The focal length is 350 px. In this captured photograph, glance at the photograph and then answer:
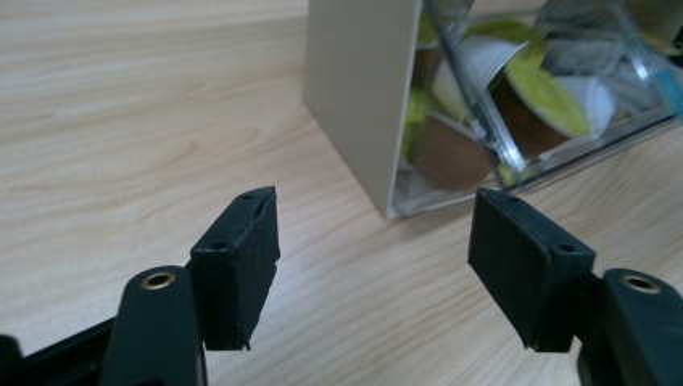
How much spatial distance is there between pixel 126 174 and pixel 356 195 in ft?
0.458

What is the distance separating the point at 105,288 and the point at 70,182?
0.240 feet

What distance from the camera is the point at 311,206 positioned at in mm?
215

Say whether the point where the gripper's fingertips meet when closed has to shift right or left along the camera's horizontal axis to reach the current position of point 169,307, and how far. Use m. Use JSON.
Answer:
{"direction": "left", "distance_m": 0.039}

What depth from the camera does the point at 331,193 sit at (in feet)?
0.733

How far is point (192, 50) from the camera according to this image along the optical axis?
29.1 centimetres

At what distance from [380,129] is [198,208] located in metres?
0.113

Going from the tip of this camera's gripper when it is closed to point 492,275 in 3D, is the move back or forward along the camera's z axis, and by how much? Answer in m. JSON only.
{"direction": "back", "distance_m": 0.025}

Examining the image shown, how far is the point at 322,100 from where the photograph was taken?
0.796ft

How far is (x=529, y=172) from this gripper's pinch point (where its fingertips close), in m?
0.073

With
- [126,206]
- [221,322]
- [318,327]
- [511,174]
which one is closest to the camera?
[221,322]

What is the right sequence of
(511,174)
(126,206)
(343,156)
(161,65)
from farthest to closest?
(161,65) → (343,156) → (126,206) → (511,174)

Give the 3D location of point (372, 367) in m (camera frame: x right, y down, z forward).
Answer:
(0.015, 0.083, 0.165)

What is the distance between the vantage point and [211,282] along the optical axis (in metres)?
0.070

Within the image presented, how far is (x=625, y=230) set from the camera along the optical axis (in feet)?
0.797

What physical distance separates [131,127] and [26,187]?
0.065 metres

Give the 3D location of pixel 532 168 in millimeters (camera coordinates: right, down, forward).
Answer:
(78, -10, 143)

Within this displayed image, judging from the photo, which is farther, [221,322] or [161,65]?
[161,65]

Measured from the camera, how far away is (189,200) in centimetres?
20.4

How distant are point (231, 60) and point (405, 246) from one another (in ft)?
0.692

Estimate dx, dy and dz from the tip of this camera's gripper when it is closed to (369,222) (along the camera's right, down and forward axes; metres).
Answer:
(0.008, 0.011, 0.101)

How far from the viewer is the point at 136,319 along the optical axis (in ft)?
0.187

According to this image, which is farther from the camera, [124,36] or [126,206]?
[124,36]

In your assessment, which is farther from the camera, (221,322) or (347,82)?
(347,82)

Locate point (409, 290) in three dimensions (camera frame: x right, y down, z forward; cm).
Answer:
(3.7, 5.3, 19.2)

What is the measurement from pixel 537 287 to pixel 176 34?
13.13 inches

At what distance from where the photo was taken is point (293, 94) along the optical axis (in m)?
0.278
